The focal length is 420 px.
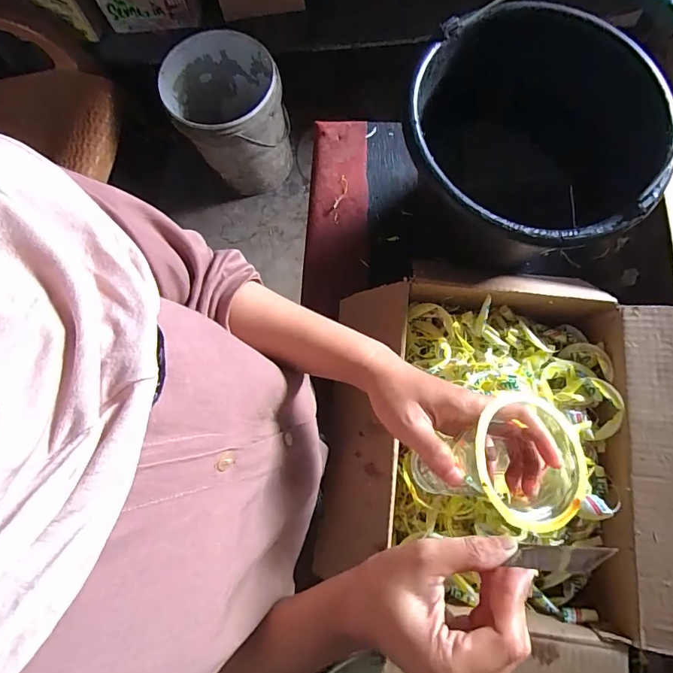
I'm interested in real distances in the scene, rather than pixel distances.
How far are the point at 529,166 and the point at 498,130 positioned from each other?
7.8 centimetres

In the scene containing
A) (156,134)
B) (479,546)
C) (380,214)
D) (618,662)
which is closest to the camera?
(479,546)

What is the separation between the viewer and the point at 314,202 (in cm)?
64.0

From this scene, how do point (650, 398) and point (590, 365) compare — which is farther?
point (590, 365)

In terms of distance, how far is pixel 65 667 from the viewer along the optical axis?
0.623ft

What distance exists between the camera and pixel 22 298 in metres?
0.191

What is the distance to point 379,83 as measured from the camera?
1.332 m

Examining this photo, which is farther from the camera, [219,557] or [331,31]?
[331,31]

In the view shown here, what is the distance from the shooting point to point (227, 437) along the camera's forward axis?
10.22 inches

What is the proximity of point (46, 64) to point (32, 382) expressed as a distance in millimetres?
1366

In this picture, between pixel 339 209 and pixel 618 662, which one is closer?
pixel 618 662

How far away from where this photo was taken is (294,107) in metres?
1.399

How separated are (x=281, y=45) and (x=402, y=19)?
0.362 m

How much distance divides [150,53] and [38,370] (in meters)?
1.316

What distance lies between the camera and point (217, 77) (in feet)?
3.914

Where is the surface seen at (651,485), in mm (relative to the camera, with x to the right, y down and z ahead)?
(317, 148, 415)

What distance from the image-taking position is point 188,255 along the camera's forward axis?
0.341m

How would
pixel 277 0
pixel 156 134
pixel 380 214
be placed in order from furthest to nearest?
pixel 156 134
pixel 277 0
pixel 380 214

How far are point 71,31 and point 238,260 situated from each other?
3.976 feet

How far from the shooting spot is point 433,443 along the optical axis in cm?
25.8

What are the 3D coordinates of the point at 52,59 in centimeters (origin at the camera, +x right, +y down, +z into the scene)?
(-73.8, -72.8, 111.1)

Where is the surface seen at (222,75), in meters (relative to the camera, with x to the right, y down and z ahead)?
(-0.324, -0.749, 1.188)

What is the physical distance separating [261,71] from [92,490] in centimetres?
126.0
